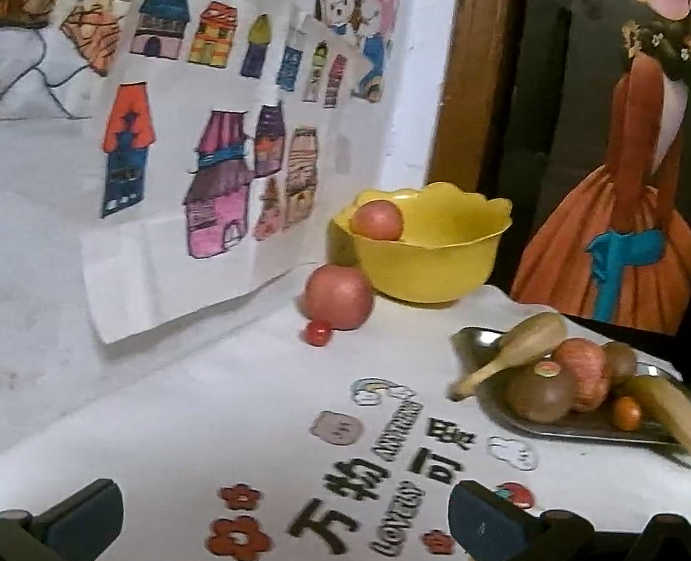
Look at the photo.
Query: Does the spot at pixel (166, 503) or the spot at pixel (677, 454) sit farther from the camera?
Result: the spot at pixel (677, 454)
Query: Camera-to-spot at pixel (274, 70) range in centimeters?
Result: around 39.3 centimeters
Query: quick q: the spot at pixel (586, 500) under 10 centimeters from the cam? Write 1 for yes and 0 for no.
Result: 0
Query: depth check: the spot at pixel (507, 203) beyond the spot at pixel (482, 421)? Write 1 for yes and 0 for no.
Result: 1
